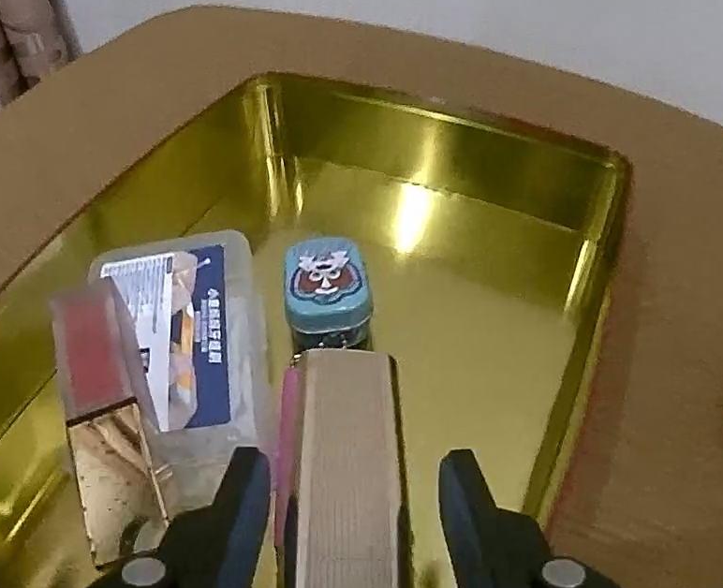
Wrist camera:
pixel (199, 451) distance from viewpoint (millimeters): 159
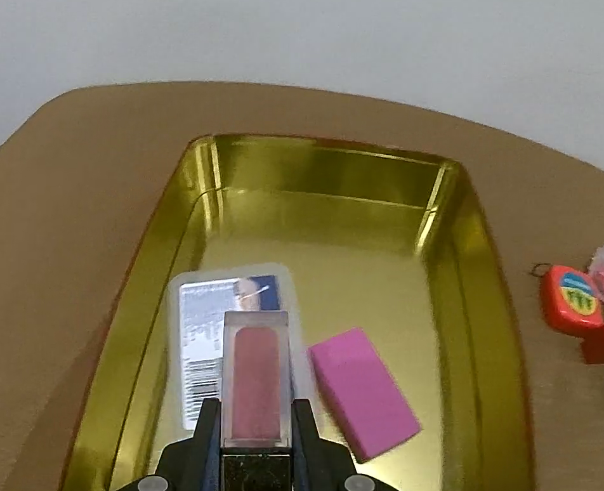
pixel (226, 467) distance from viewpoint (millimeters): 86
